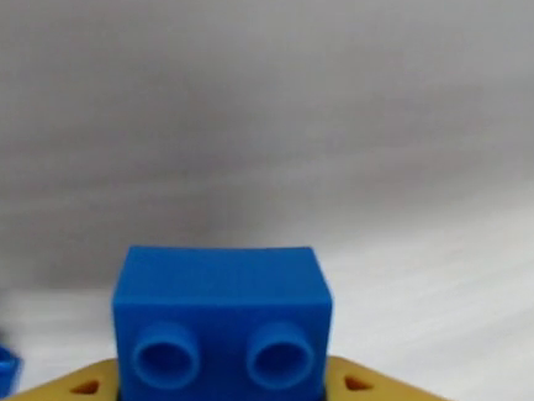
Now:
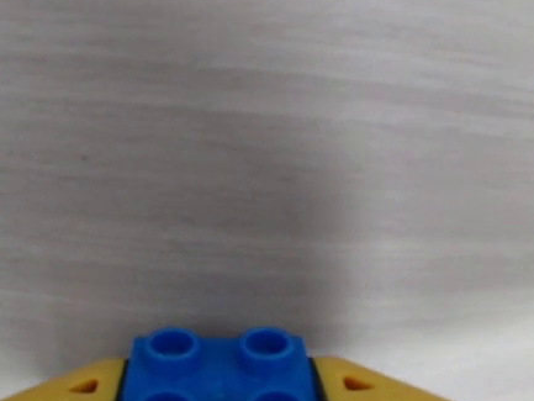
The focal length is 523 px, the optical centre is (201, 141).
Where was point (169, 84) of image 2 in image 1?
out of view
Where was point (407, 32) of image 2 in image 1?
[79, 139]
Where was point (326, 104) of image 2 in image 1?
[33, 204]
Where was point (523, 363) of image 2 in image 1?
hidden
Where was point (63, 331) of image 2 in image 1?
out of view
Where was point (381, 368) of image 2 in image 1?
hidden
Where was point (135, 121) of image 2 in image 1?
out of view
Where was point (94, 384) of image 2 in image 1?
on the gripper
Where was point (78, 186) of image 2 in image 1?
out of view
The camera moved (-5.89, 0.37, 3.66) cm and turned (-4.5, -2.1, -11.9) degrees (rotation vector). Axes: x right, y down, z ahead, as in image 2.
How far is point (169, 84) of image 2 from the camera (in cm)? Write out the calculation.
Same point in image 1: out of view, so can't triangulate
Depth by eye ≈ 8.5 cm
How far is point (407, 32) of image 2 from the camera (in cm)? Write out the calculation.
Same point in image 1: (79, 139)
Lens distortion: too large to triangulate
Depth by eye ≈ 8.5 cm
